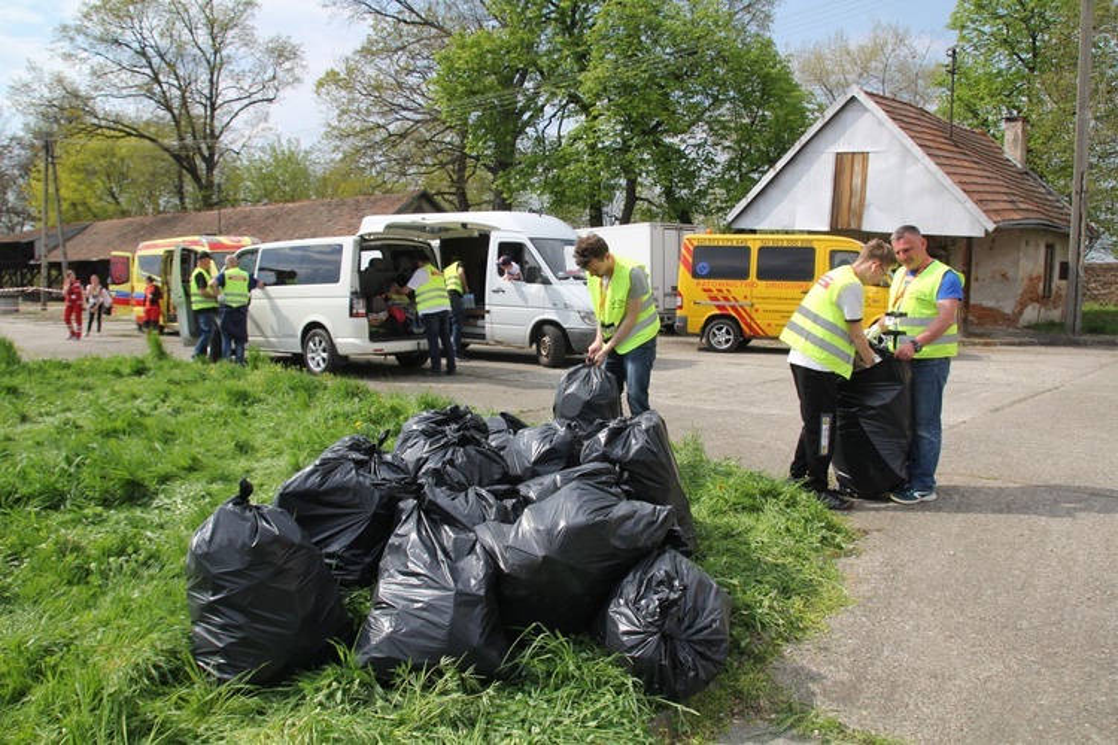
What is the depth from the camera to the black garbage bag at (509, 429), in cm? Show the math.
Edges: (519, 417), (491, 446)
True size across the view ≈ 23.7 cm
Apparent size = √((519 - 491)² + (446 - 417)²) = 40 px
Focal length ≈ 860 px
Depth = focal length × true size / apparent size = 860 × 23.7 / 40 = 509.6 cm
